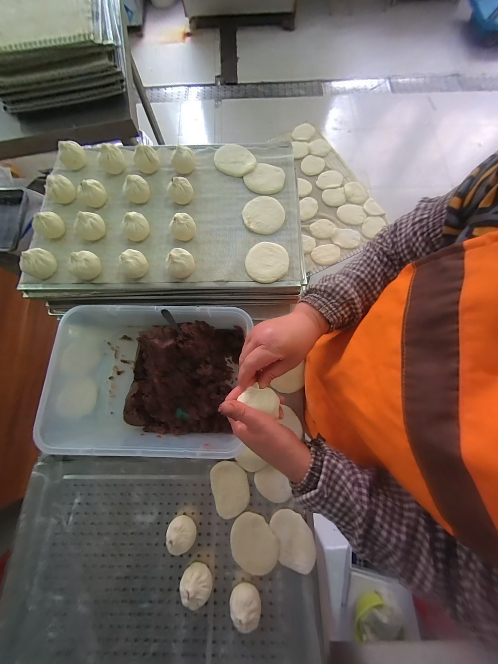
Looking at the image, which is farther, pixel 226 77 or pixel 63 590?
pixel 226 77

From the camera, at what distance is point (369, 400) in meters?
0.223

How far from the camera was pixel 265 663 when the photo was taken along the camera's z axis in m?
0.375

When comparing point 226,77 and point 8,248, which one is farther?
point 226,77

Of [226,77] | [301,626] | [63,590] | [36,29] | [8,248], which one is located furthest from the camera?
[226,77]

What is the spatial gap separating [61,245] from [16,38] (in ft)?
2.410

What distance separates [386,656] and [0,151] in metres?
1.670

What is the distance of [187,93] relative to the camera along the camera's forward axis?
1840 mm

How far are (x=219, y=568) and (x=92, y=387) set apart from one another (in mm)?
467

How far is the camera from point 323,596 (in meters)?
0.796

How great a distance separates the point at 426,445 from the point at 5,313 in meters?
1.345

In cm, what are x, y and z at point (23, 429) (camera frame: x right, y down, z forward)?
(-91.0, 39.5, 86.6)

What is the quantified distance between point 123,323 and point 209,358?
22.0 cm

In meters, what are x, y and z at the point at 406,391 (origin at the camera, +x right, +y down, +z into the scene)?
(0.134, 0.050, 0.183)

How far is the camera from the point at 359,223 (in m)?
0.780

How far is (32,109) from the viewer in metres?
0.717

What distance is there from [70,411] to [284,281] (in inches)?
22.03

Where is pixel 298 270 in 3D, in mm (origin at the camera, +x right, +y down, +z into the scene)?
(105, -130, 455)

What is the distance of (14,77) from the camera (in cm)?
65.8

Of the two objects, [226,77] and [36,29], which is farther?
[226,77]

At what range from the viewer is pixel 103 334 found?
53.0cm

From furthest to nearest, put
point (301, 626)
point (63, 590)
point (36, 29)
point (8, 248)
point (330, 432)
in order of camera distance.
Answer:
point (8, 248)
point (36, 29)
point (63, 590)
point (301, 626)
point (330, 432)

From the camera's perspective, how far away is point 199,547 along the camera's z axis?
43.2cm
